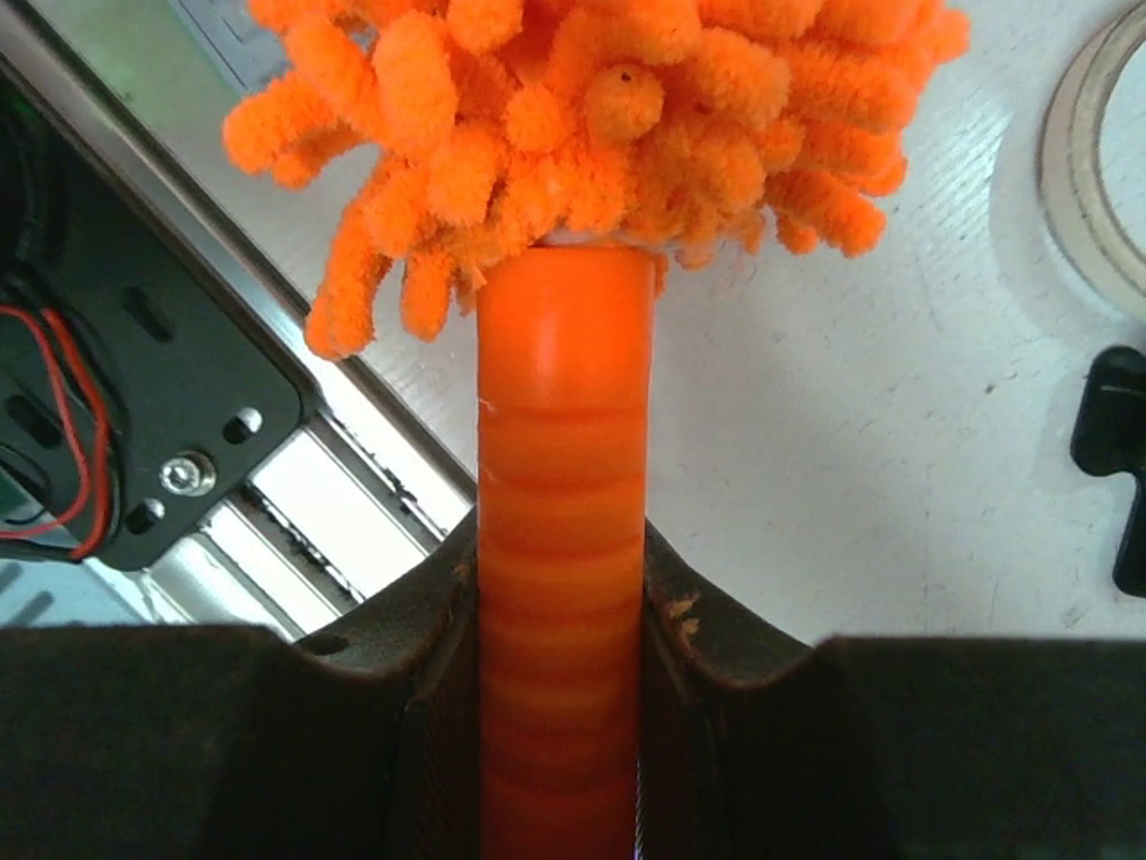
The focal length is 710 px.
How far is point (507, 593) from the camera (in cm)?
9.5
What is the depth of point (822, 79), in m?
0.076
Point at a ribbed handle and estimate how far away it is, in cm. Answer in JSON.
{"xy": [563, 312], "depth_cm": 8.6}
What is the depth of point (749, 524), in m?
0.199
